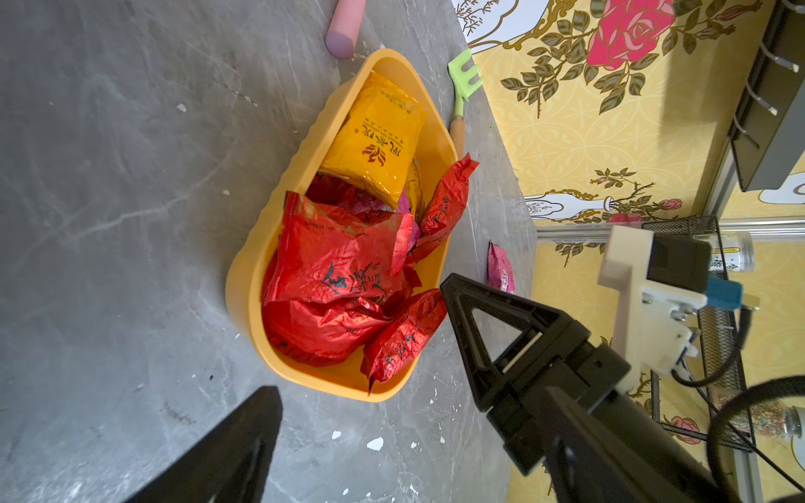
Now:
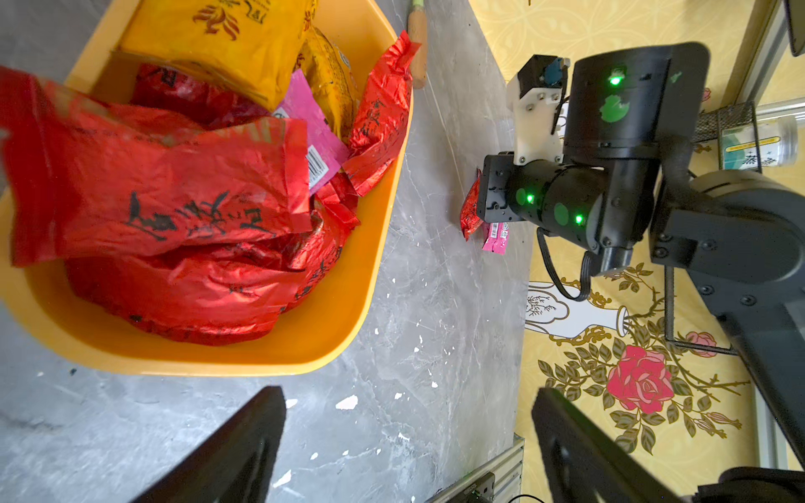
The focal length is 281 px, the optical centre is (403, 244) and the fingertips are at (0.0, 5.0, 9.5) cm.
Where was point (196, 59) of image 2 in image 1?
[360, 177]
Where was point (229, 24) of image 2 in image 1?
[381, 156]
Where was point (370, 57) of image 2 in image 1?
[434, 161]
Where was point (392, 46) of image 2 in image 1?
[459, 161]
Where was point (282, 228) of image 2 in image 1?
[390, 288]
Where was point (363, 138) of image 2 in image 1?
[435, 224]
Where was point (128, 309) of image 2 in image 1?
[282, 338]
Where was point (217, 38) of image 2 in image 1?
[374, 164]
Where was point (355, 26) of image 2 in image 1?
[427, 140]
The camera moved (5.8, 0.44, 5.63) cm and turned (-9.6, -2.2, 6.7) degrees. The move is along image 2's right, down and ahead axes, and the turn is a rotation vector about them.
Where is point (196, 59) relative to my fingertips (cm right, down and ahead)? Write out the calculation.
Same point in image 1: (360, 177)
Lens distortion: small
With the camera's turn undone = (360, 177) rotated by (9.6, 2.2, -6.7) degrees = (358, 131)
Shift in x = 358 - 196 = 162 px
Pixels from centre = 358 - 403 = -45 px
Depth = (focal length · move right - pixels from centre · move ahead) / shift = (281 · 5.8 - (-45) · 5.63) / 162 = (1629.8 - (-253.35)) / 162 = 1883.15 / 162 = 11.6 cm
Right of the camera ≈ -8.6 cm
Down from the camera ≈ -7.2 cm
Offset = (right, down, depth) - fingertips = (-8.6, -7.2, 11.6) - (0.0, 5.0, 9.5) = (-8.6, -12.2, 2.1) cm
Between the fingers? no
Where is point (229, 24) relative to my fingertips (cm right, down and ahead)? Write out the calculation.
Same point in image 1: (381, 156)
Lens distortion: small
With the camera's turn undone = (381, 156) rotated by (9.6, 2.2, -6.7) degrees = (377, 104)
Shift in x = 377 - 229 = 148 px
Pixels from centre = 377 - 403 = -26 px
Depth = (focal length · move right - pixels from centre · move ahead) / shift = (281 · 5.8 - (-26) · 5.63) / 148 = (1629.8 - (-146.38)) / 148 = 1776.18 / 148 = 12.0 cm
Right of the camera ≈ -7.5 cm
Down from the camera ≈ -8.8 cm
Offset = (right, down, depth) - fingertips = (-7.5, -8.8, 12.0) - (0.0, 5.0, 9.5) = (-7.5, -13.8, 2.5) cm
Between the fingers? no
